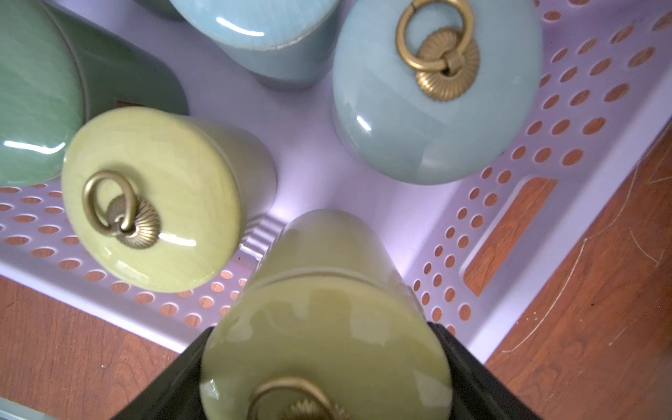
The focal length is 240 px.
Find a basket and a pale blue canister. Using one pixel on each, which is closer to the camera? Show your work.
Basket: at (600, 114), depth ≈ 11.0 cm
Pale blue canister: at (428, 123), depth ≈ 8.6 cm
Compare the depths: 8.6 < 11.0
Closer to the camera: pale blue canister
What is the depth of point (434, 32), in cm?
7.7
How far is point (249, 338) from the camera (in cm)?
6.8
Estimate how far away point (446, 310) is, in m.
0.148
